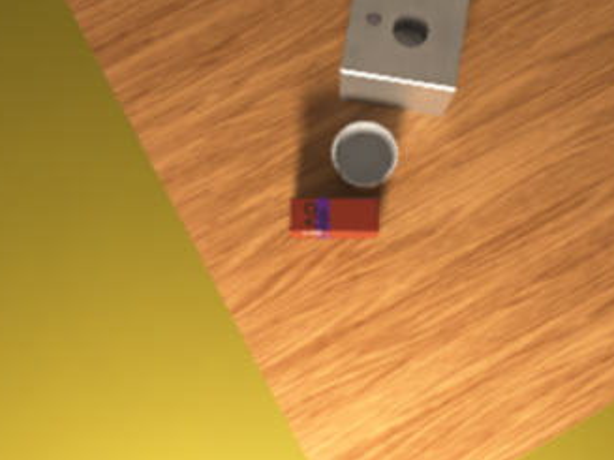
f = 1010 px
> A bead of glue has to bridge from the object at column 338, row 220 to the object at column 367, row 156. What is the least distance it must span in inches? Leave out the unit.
0.4
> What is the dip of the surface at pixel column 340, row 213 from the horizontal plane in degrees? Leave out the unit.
0
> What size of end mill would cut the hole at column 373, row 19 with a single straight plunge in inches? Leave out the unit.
0.4
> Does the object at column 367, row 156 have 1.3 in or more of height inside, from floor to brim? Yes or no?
No
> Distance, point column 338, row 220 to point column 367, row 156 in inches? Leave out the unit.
2.5
